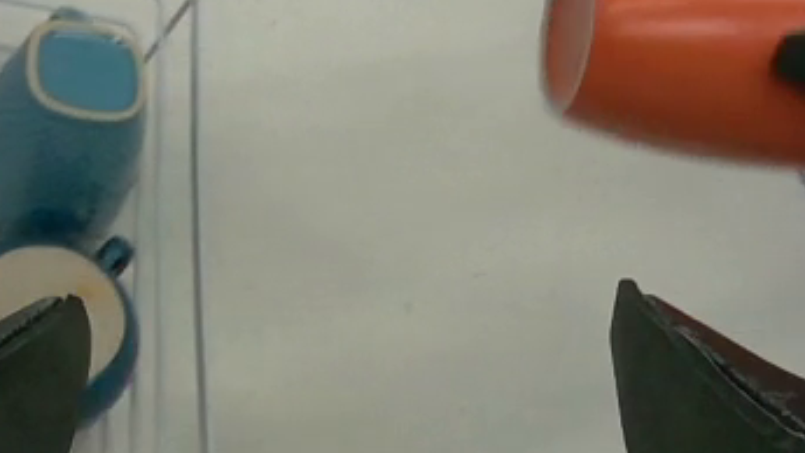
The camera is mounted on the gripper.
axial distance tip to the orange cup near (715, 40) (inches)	5.7
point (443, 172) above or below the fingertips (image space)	above
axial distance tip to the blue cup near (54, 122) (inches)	7.6
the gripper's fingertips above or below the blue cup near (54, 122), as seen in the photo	below
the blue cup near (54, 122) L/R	left
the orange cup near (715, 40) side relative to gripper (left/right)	right
